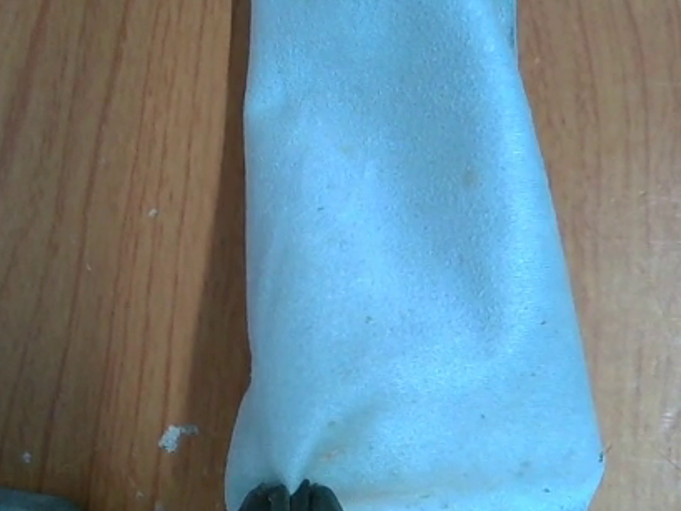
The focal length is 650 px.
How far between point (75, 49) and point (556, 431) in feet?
0.378

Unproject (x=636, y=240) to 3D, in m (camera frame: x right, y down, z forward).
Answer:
(0.053, -0.002, 0.122)

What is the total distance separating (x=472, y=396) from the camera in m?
0.109

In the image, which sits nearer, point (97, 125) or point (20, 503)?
point (20, 503)

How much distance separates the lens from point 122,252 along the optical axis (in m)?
0.122

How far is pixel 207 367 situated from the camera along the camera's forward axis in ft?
0.390

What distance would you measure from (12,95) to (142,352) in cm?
5.8

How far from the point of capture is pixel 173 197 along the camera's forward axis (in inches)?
4.86

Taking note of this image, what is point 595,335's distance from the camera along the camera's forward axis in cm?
11.9

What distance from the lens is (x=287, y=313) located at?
111mm

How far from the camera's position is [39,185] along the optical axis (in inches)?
4.88

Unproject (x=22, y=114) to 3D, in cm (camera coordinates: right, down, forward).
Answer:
(-6.4, -2.8, 12.6)

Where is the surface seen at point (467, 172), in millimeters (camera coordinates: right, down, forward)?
(21, -14, 115)

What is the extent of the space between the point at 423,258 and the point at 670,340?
46 mm

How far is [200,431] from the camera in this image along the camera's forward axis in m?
0.117

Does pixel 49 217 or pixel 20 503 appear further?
pixel 49 217

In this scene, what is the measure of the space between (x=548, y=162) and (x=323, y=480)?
0.070 meters

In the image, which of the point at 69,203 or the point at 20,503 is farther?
the point at 69,203

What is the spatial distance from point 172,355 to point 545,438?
0.221 feet

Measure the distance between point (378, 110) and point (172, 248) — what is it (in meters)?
0.046

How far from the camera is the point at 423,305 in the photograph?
111 mm
